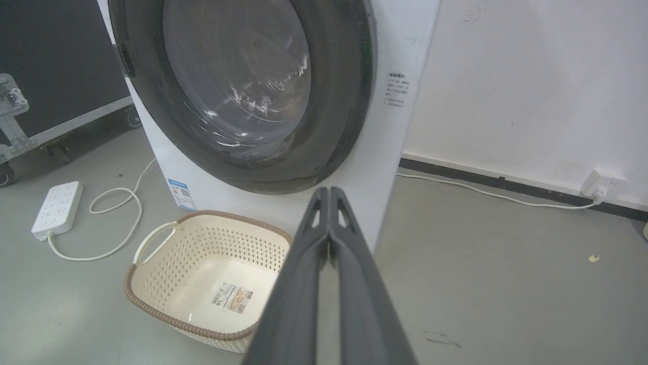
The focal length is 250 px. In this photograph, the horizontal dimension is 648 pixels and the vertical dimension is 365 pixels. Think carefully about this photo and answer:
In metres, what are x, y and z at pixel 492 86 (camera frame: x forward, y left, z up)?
(0.753, -0.529, 0.295)

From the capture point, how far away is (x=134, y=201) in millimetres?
824

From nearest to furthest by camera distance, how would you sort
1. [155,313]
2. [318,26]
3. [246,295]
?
[318,26]
[155,313]
[246,295]

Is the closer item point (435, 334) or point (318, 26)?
point (318, 26)

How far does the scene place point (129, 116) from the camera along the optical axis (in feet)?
3.946

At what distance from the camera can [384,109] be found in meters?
0.371

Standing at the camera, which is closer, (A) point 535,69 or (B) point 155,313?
(B) point 155,313

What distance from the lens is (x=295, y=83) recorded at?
0.433 m

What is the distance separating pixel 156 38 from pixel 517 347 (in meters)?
0.959

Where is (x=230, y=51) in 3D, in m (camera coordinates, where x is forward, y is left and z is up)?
(0.447, 0.169, 0.236)

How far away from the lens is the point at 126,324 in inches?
20.58

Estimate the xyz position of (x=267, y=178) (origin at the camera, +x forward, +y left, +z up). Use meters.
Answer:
(0.475, 0.107, 0.006)

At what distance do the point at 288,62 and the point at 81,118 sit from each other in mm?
1062

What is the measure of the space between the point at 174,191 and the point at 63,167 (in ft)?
2.246

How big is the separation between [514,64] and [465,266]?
1.981 feet

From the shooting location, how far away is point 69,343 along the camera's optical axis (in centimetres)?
48.5

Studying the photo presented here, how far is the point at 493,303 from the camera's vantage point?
0.589 meters

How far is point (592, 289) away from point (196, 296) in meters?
1.016

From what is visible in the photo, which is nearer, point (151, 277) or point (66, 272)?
point (151, 277)

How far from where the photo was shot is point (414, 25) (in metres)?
0.300

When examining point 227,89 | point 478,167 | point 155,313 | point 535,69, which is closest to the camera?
point 155,313

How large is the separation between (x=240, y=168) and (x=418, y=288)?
1.702ft

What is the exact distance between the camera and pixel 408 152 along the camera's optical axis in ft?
3.225
